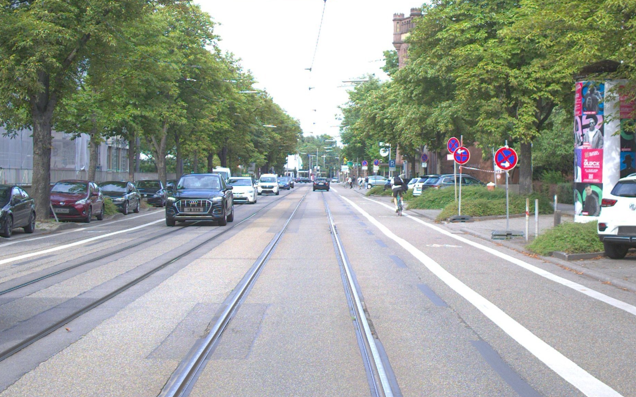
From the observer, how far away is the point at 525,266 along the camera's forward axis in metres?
21.1

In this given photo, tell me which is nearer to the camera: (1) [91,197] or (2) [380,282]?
(2) [380,282]

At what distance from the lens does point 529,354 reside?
10.4 meters

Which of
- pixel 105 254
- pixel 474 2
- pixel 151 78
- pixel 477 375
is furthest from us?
pixel 151 78

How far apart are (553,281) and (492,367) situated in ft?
28.7

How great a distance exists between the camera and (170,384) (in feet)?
28.3

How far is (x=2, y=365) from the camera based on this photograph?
9.49 meters

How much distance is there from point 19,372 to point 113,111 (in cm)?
3825

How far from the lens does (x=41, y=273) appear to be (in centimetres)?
1833

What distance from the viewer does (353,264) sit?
20.7 metres

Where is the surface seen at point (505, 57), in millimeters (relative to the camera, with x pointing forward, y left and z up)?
(41347, -6568, 4915)

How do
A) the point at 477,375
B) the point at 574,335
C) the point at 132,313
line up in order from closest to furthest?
the point at 477,375 → the point at 574,335 → the point at 132,313

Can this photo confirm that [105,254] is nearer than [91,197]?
Yes

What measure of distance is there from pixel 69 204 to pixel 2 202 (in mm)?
29234

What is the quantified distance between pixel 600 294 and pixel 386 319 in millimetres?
4673

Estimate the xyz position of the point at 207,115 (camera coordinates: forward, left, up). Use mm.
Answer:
(77939, 7351, 5476)

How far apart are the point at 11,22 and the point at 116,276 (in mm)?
17050

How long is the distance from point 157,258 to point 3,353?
11.7 meters

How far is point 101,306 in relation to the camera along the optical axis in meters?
13.8

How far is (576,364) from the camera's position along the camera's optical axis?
977cm

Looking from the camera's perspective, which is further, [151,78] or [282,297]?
[151,78]

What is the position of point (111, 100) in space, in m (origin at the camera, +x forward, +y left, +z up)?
(48.50, 8.51, 3.99)

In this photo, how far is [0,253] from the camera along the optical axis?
12.0 m
